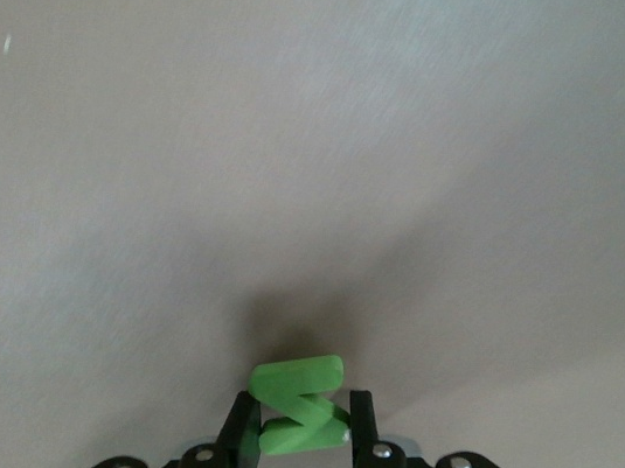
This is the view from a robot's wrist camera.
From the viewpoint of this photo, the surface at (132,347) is 16.5 cm away.
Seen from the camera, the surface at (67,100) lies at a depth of 15.3 cm.
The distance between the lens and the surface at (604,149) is 14.9 cm.
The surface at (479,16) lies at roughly 14.5 cm from the camera.
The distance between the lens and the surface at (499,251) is 15.5 cm.
